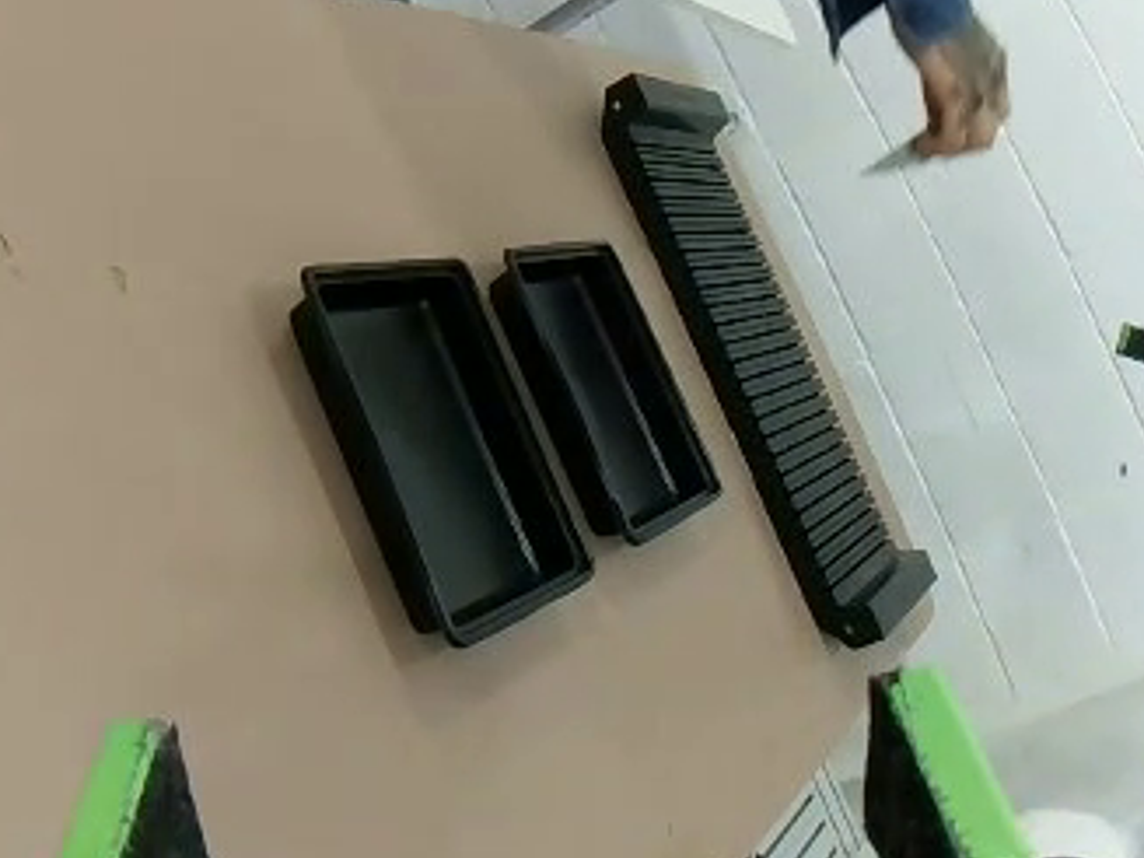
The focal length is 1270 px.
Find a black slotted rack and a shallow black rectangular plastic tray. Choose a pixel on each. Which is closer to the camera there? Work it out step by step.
Black slotted rack: pixel (858, 579), depth ≈ 95.8 cm
Shallow black rectangular plastic tray: pixel (463, 495), depth ≈ 64.6 cm
Compare the depths: 64.6 < 95.8
Closer: shallow black rectangular plastic tray
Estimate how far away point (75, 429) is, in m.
0.46
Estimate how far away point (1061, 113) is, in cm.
188.0
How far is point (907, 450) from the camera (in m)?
2.06
